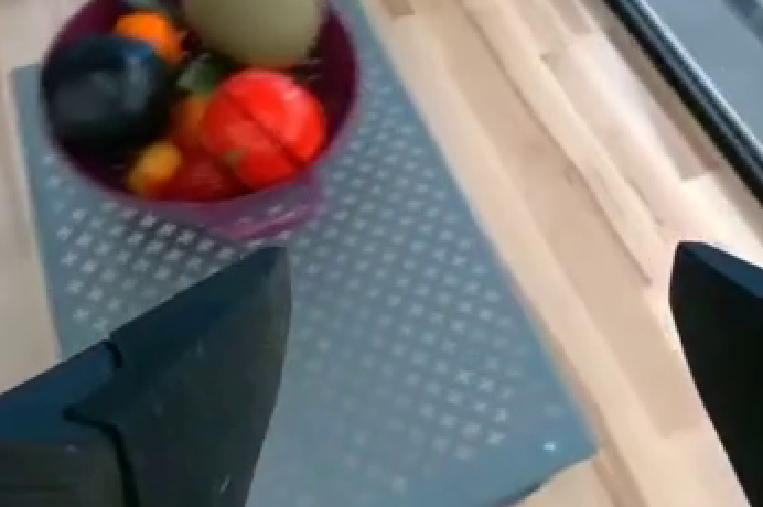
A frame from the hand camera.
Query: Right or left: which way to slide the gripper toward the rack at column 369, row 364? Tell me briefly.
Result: left
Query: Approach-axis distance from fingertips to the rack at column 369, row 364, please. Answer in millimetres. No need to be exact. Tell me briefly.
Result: Estimated 195 millimetres.
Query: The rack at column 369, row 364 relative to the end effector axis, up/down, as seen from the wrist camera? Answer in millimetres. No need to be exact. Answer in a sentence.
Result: Move 159 millimetres down.
